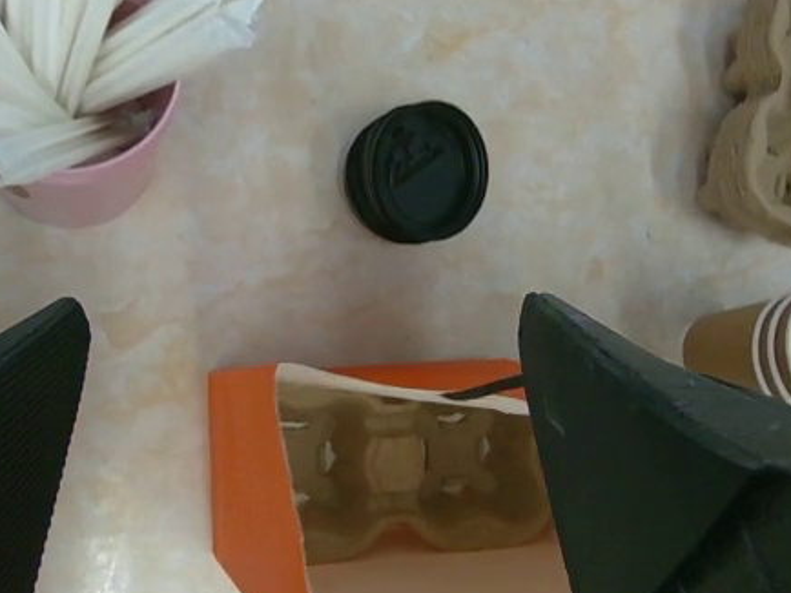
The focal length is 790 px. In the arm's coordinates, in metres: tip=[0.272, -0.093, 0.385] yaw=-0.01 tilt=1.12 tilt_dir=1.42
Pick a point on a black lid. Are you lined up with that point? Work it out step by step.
Black lid: pixel (416, 166)
Where the gripper would land, going straight down: (143, 374)
Gap right in the picture ≈ 0.170 m
Gap up in the picture ≈ 0.136 m
Picture right, in the arm's axes = (cos(yaw), sin(yaw)) = (cos(-0.01), sin(-0.01)) = (1.000, -0.010)
Picture up, in the arm's axes = (-sin(yaw), cos(yaw)) = (0.010, 1.000)
Move = gap right × picture right + gap up × picture up = 0.170 × (1.000, -0.010) + 0.136 × (0.010, 1.000) = (0.171, 0.134) m
New position = tip + move = (0.272, -0.093) + (0.171, 0.134) = (0.443, 0.041) m
Distance to move = √(0.171² + 0.134²) = 0.217 m
Lined up (within 0.02 m)? 0.217 ≥ 0.02, so no
